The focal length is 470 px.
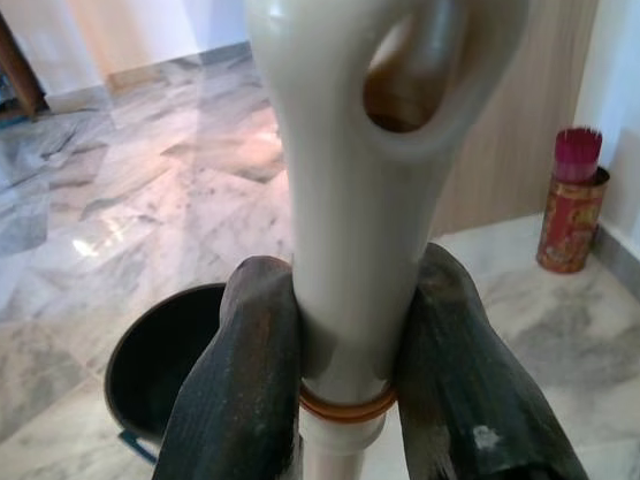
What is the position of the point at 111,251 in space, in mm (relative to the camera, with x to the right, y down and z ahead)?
(-620, 34, 1387)

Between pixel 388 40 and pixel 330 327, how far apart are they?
0.05m

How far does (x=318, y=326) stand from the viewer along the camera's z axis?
0.08 metres

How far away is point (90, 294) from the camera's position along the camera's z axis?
124.8 cm

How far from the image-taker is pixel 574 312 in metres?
0.94

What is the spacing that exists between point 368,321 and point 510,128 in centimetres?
105.7

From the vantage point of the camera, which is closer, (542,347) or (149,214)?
(542,347)

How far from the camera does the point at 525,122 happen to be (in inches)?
40.05

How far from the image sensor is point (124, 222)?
1.49 meters

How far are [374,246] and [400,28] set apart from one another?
4.2 centimetres

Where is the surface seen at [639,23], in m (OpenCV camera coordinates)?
(0.545, -0.369, 0.825)

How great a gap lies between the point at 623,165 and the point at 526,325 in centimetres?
36.0

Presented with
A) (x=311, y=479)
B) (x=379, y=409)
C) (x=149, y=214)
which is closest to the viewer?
(x=379, y=409)

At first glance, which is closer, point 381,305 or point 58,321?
point 381,305

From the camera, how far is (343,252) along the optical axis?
0.07m

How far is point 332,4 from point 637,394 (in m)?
0.97

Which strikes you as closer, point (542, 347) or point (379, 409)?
point (379, 409)

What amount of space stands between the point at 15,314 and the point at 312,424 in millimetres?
1410

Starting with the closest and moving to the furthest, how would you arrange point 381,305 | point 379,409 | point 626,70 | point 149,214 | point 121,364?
1. point 381,305
2. point 379,409
3. point 121,364
4. point 626,70
5. point 149,214

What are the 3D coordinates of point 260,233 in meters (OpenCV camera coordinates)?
(-0.166, -0.019, 1.322)

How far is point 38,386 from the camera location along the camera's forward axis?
1.03 meters

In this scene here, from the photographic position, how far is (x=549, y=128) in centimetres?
103.5

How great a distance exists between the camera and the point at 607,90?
3.033 ft
